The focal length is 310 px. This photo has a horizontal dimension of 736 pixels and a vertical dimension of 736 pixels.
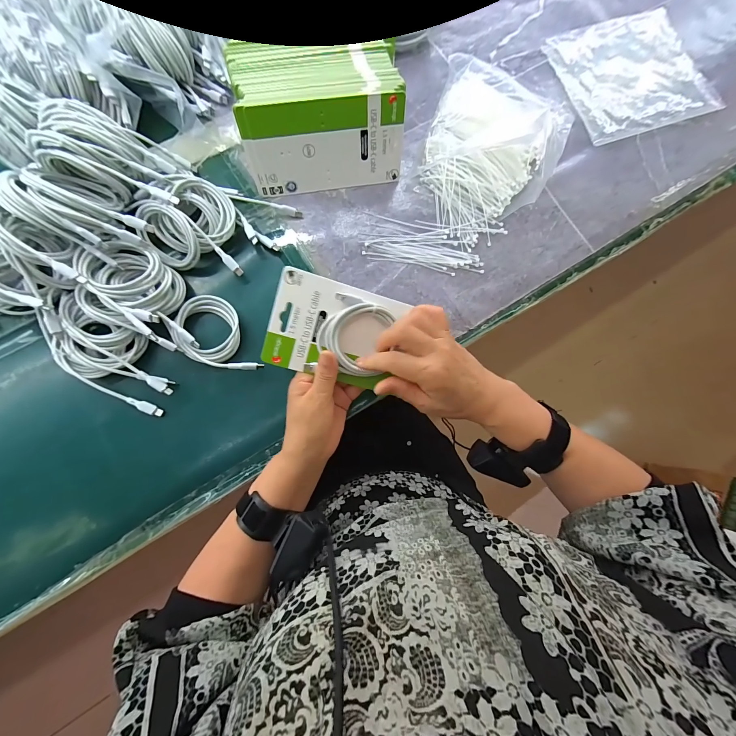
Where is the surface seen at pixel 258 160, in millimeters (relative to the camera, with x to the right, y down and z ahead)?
(-135, -256, 384)

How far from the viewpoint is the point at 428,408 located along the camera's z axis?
1.012 feet

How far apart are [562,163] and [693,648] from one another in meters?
0.534

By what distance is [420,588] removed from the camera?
209mm

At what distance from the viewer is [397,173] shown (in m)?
0.427

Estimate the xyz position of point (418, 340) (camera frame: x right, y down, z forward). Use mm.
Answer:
(47, -26, 290)

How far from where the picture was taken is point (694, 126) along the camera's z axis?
46.9 cm

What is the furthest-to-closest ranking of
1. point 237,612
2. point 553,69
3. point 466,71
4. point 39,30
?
point 553,69 → point 466,71 → point 39,30 → point 237,612

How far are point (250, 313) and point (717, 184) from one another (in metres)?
0.701

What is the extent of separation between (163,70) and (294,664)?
0.637 metres

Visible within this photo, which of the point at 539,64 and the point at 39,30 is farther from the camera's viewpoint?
the point at 539,64

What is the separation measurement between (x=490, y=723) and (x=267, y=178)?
20.66 inches

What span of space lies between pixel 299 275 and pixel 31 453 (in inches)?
15.36

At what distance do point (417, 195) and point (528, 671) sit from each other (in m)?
0.481

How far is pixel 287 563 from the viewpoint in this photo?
12.01 inches

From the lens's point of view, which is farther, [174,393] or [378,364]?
[174,393]

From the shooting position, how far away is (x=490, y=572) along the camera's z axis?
0.206 meters

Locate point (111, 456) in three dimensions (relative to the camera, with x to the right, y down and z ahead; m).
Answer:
(-0.297, 0.103, 0.362)

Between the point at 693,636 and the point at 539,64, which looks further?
the point at 539,64

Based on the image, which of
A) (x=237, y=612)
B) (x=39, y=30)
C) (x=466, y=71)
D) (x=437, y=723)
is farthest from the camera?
(x=466, y=71)

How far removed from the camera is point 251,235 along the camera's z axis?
1.300 feet

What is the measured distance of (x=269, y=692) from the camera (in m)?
0.177

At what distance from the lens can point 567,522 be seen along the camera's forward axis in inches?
12.93
